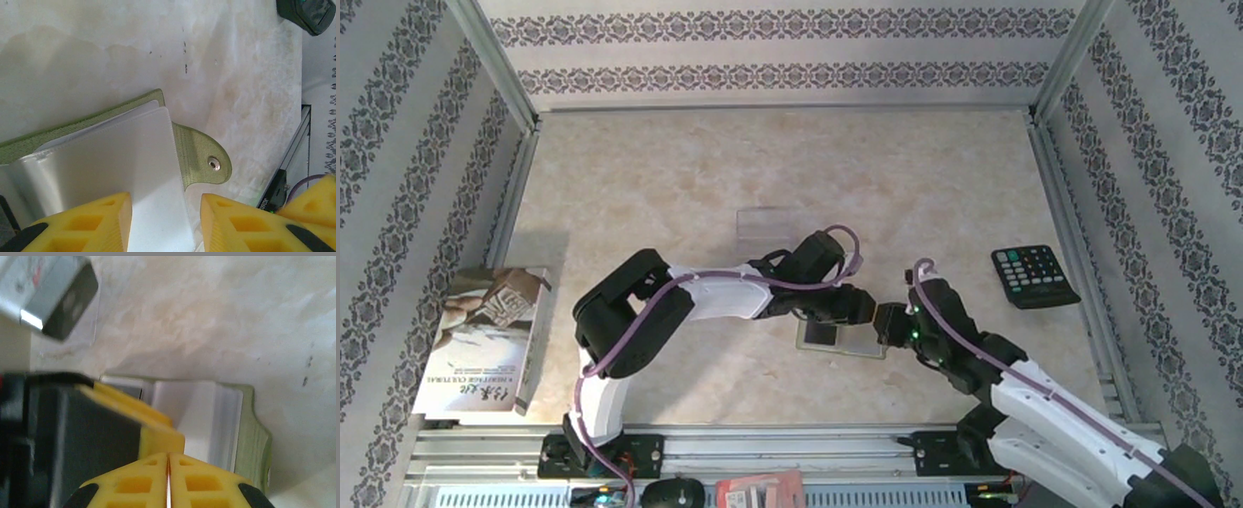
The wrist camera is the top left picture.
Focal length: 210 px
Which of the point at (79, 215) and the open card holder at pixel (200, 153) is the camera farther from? The open card holder at pixel (200, 153)
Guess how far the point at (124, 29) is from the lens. 10.5 cm
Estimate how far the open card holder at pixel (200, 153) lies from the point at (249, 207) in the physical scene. 6.7 cm
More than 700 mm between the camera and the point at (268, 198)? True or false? False
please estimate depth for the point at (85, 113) 9.6 cm
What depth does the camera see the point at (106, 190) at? 9.1 cm
